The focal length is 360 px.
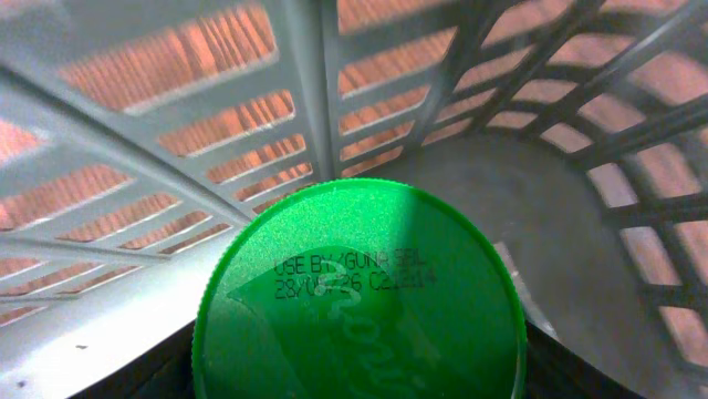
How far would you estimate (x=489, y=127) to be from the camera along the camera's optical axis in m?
0.160

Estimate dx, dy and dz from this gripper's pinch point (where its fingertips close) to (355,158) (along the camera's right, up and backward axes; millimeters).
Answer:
(1, 49, -35)

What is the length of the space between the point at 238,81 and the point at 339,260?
0.039m

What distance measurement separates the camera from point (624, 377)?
160 millimetres

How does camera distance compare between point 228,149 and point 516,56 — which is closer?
point 228,149

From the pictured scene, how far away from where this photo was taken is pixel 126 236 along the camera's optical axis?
101 millimetres

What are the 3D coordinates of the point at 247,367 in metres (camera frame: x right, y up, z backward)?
(-0.021, -0.032, -0.069)

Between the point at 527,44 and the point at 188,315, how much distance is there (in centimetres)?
16.0

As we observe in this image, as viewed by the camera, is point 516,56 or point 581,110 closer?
point 516,56

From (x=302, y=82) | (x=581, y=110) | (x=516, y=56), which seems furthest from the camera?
(x=581, y=110)

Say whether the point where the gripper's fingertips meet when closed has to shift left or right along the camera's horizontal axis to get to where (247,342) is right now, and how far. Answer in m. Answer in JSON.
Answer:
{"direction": "left", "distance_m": 0.020}

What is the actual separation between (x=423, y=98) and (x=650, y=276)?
131mm

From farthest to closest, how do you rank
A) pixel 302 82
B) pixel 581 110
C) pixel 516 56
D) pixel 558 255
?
pixel 558 255 → pixel 581 110 → pixel 516 56 → pixel 302 82

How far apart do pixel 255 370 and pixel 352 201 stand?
0.125 feet

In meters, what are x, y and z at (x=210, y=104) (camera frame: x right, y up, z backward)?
(-0.025, 0.016, -0.061)

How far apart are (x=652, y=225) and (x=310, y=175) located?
13.6 cm

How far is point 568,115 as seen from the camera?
142 millimetres

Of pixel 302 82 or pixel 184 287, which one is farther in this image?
pixel 184 287

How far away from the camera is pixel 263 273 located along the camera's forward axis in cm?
7.3

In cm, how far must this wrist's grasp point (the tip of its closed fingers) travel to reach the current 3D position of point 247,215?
6.4

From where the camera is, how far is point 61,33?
3.7cm

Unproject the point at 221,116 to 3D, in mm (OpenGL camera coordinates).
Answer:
(-25, 15, -66)

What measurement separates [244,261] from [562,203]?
6.02 inches

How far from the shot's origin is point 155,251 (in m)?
0.127

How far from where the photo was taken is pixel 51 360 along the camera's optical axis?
5.78 inches

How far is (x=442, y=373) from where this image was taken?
0.227 feet

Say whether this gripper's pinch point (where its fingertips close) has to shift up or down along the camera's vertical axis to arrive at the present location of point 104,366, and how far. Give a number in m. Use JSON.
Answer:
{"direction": "down", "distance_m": 0.035}
